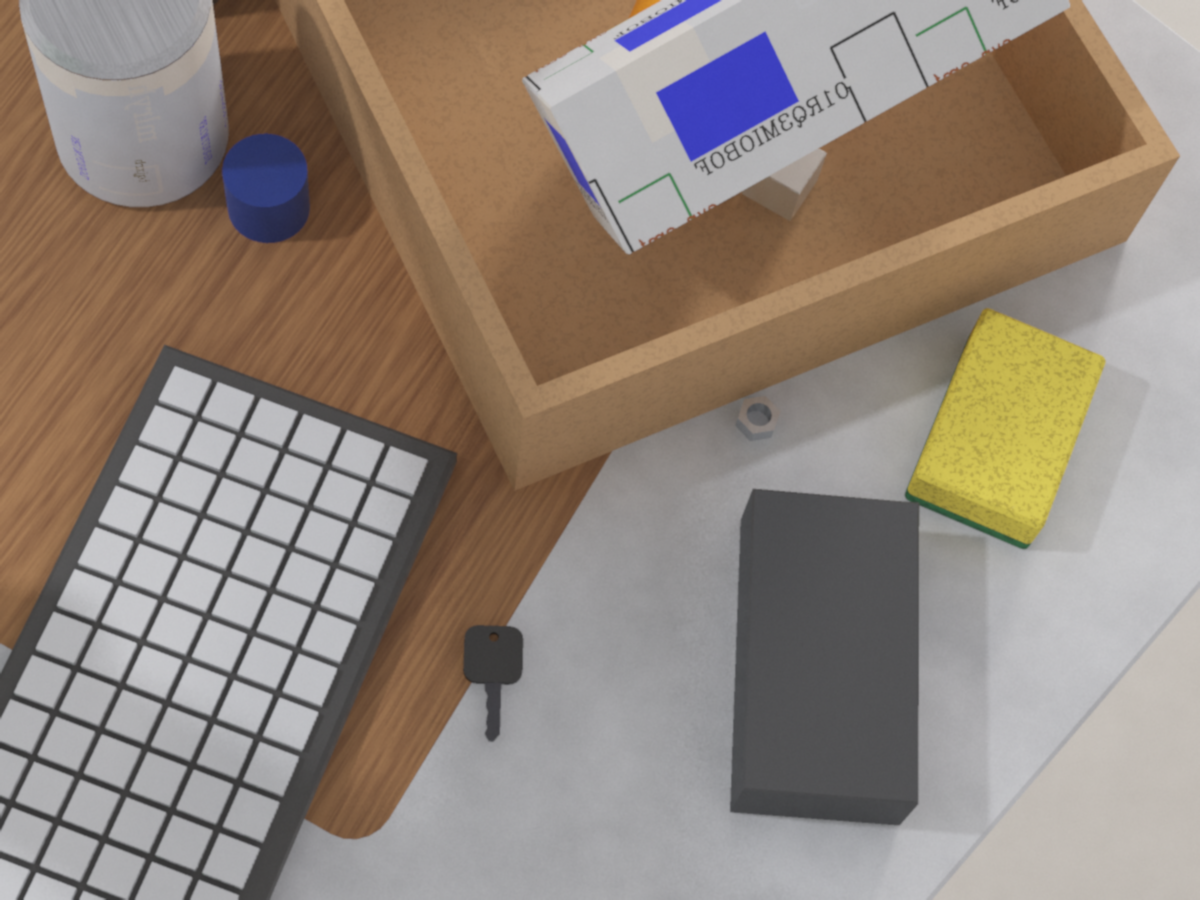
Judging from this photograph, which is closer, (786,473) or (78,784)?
(78,784)

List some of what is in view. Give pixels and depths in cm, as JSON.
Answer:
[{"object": "key", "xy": [493, 666], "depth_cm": 89.8}, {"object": "box", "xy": [827, 659], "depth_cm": 87.6}]

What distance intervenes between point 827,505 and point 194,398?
0.261m

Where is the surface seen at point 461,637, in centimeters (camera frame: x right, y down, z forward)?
(-5.6, 7.5, 90.5)

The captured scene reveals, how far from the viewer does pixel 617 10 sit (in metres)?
1.024

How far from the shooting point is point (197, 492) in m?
0.901

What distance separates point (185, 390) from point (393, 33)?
20.1 cm

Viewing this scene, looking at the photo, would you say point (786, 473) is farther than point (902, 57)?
Yes

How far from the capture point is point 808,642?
34.55 inches

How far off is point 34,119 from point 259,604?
0.827ft

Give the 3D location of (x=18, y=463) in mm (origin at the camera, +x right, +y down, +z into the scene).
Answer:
(-237, 6, 918)

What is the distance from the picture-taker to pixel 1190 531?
95.0cm

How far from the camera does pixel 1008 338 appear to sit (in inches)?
37.30

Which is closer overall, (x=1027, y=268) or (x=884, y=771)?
(x=884, y=771)

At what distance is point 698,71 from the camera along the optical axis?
2.811 feet

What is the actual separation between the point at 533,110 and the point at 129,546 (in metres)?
0.269

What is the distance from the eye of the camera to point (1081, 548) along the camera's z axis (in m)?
0.943

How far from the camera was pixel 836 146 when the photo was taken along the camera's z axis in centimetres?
100.5
